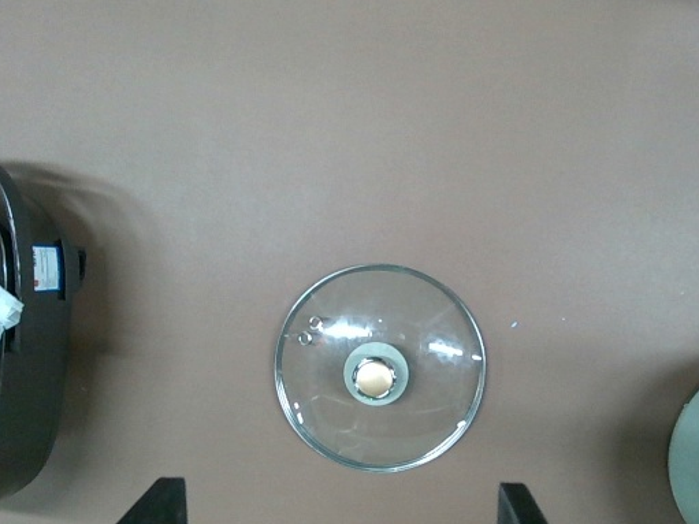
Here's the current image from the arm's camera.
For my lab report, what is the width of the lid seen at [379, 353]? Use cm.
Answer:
My estimate is 24.2 cm.
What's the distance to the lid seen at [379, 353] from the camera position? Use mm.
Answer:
Roughly 574 mm.
